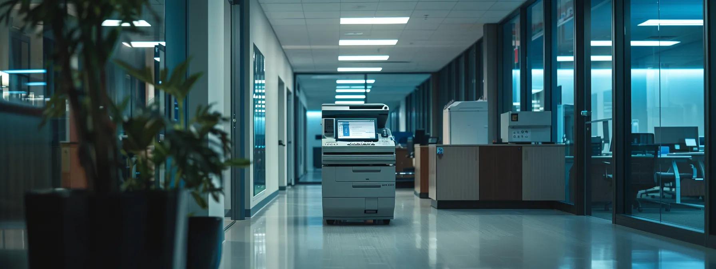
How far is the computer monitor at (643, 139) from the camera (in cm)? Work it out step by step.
Edges: (630, 138), (654, 138)
Physical size ≈ 23.6 cm
Apparent size = 654 - 630 = 24 px
Focal length ≈ 590 px
Distance from the camera = focal length * physical size / apparent size = 590 * 23.6 / 24 = 580.2 cm
